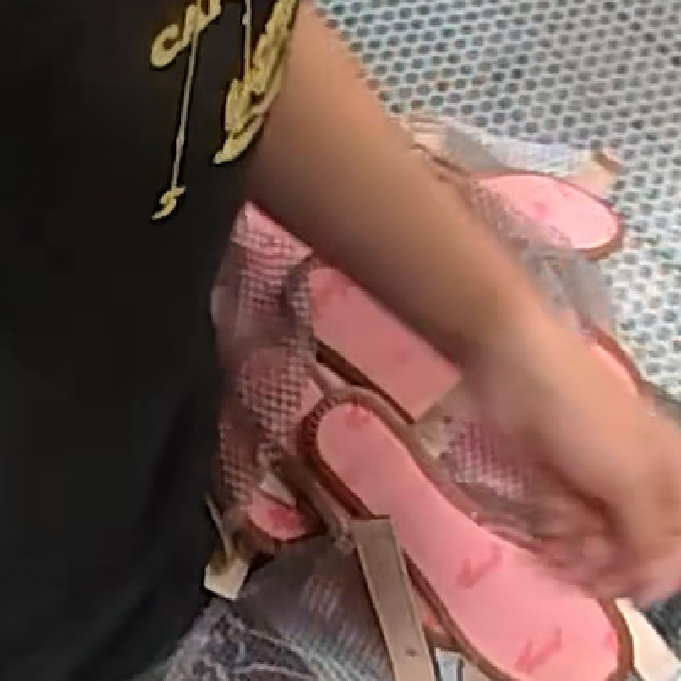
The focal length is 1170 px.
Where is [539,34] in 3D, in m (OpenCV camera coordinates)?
(0.161, -0.247, 0.945)

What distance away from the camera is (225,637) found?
705mm

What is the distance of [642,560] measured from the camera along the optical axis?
54.0cm

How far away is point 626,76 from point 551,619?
0.461 metres

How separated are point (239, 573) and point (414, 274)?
0.230 meters

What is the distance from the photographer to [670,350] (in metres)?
0.834

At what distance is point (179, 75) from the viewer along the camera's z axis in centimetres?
28.3

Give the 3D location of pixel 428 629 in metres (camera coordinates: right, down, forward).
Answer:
(0.050, 0.164, 0.662)

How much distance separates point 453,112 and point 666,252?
196mm

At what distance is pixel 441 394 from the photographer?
668mm

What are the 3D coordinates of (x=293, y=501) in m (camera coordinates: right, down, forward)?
(-0.027, 0.094, 0.680)

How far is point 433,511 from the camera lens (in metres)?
0.677

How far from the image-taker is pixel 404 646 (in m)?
0.655

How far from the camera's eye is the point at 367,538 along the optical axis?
635 millimetres

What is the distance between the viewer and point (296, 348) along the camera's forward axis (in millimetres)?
661
